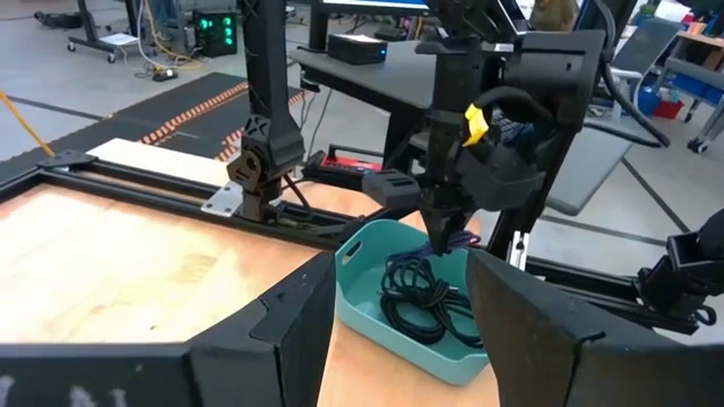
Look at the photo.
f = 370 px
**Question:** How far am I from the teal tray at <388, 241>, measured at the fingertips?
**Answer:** 38.6 cm

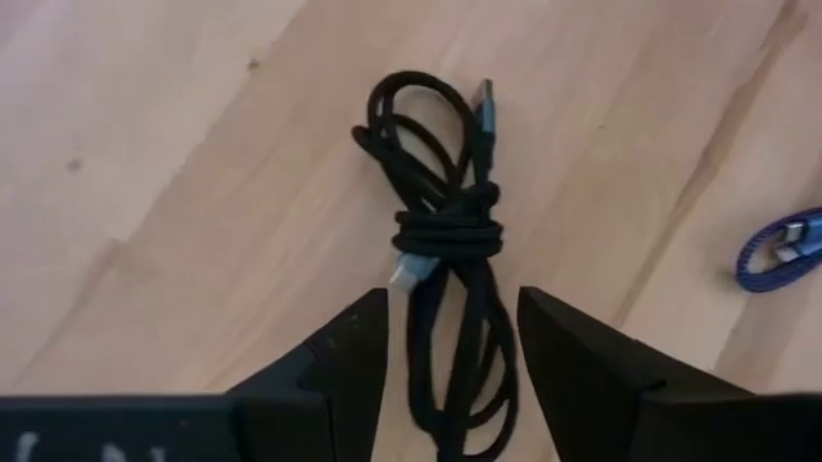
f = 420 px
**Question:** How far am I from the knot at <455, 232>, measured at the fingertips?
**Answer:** 5.1 cm

